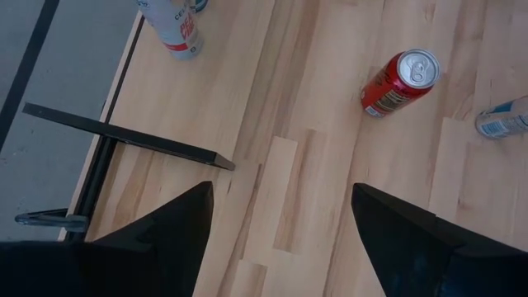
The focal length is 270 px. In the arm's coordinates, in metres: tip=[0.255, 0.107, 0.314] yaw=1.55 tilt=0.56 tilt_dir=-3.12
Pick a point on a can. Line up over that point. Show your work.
Can: pixel (404, 81)
Spot straight below the gripper: (279, 205)
Gap right in the image ≈ 0.158 m
Gap up in the image ≈ 0.151 m
Image right, in the arm's axes = (cos(yaw), sin(yaw)) = (cos(1.55), sin(1.55)) = (0.021, 1.000)
Image up, in the arm's axes = (-sin(yaw), cos(yaw)) = (-1.000, 0.021)
Move = gap right × image right + gap up × image up = 0.158 × (0.021, 1.000) + 0.151 × (-1.000, 0.021) = (-0.148, 0.161) m
Goal = tip + move = (0.255, 0.107) + (-0.148, 0.161) = (0.107, 0.268) m
Distance to move = √((-0.148)² + 0.161²) = 0.219 m
Lined up already (within 0.02 m)? 0.219 ≥ 0.02, so no
